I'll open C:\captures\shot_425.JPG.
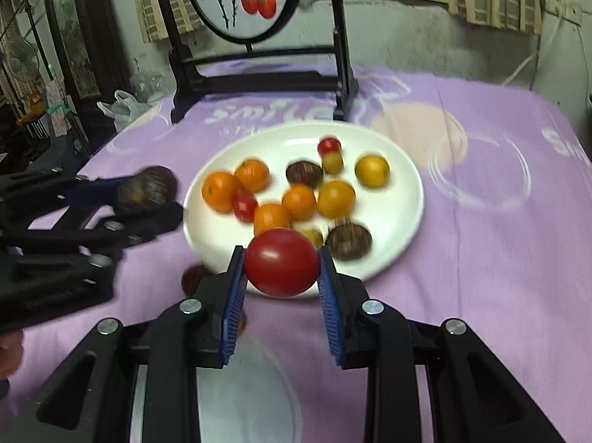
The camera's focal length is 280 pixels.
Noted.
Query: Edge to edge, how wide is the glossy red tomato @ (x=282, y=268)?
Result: 3.0 centimetres.
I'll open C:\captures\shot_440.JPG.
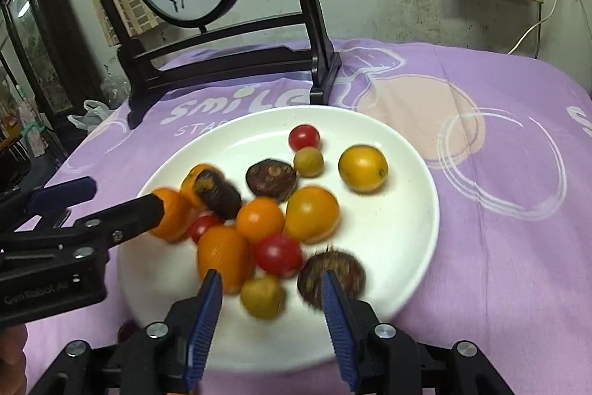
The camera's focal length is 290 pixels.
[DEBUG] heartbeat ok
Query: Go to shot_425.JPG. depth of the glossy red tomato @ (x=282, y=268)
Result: 10.3 centimetres.
